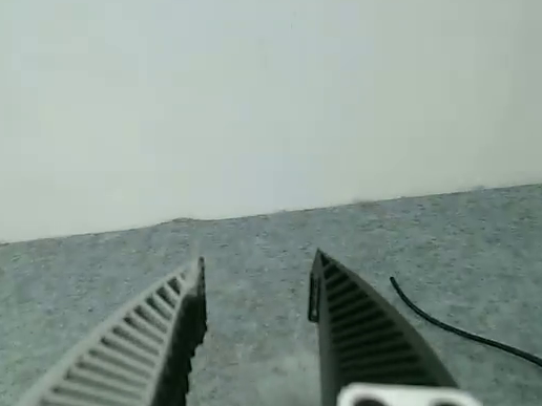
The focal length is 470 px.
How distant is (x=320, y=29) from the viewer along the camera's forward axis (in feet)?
1.362

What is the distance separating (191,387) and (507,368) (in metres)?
0.194

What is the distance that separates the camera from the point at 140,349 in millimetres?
92

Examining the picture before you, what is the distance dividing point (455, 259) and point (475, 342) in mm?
93

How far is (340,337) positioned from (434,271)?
312mm

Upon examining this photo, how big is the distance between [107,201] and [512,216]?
0.390m

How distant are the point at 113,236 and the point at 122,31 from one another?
0.201m

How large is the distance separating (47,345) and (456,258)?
0.326 meters

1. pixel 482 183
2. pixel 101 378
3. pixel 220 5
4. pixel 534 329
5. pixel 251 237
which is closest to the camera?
pixel 101 378

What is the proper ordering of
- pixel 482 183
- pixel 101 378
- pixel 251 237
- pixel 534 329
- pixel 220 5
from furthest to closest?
pixel 482 183, pixel 251 237, pixel 220 5, pixel 534 329, pixel 101 378

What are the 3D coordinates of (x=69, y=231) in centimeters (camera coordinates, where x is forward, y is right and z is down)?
(49.3, -21.1, 3.0)

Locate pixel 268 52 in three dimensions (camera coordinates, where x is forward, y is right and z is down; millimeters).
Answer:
(422, -2, -135)

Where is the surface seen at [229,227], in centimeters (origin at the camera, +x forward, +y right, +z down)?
(47.7, -4.2, 2.4)

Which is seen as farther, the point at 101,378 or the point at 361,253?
the point at 361,253

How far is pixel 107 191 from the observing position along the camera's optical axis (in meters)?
0.476

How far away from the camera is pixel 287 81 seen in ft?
1.426

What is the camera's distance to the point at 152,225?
0.495 meters

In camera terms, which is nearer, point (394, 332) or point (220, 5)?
point (394, 332)

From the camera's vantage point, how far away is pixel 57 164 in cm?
46.0

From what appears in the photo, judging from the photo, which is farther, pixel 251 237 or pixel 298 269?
pixel 251 237

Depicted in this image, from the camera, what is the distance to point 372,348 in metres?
0.093

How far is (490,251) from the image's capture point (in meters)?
0.402

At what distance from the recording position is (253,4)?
1.321ft
